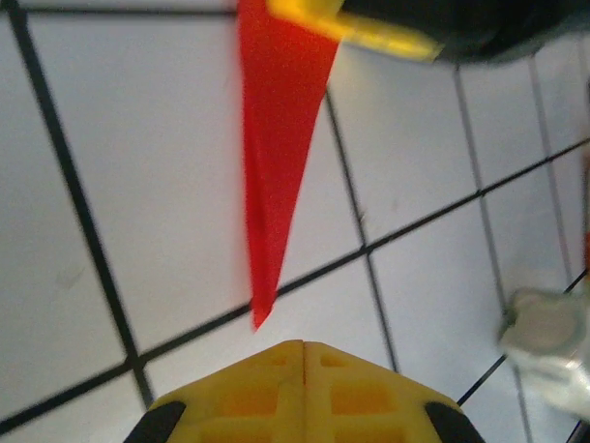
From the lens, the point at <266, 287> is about 13.6 cm away.
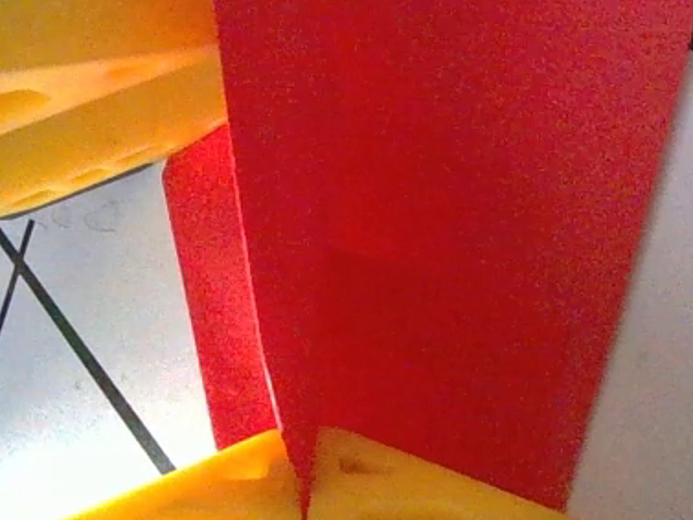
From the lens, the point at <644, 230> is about 8.3 cm away.
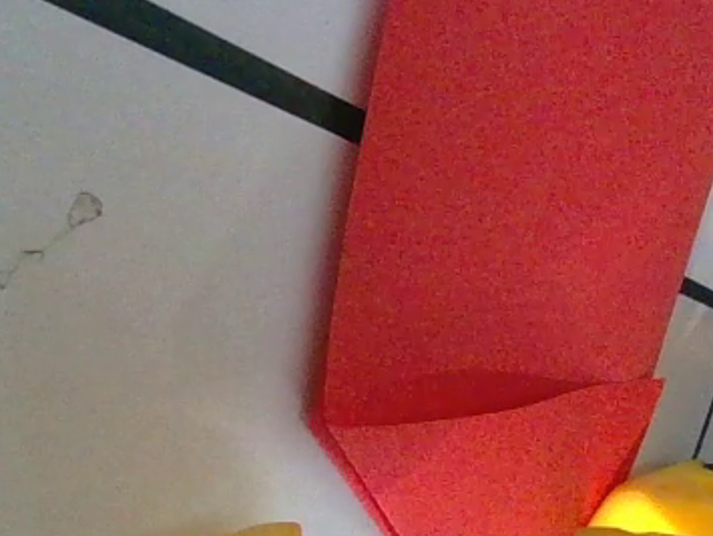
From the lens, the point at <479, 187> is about 11.1 cm away.
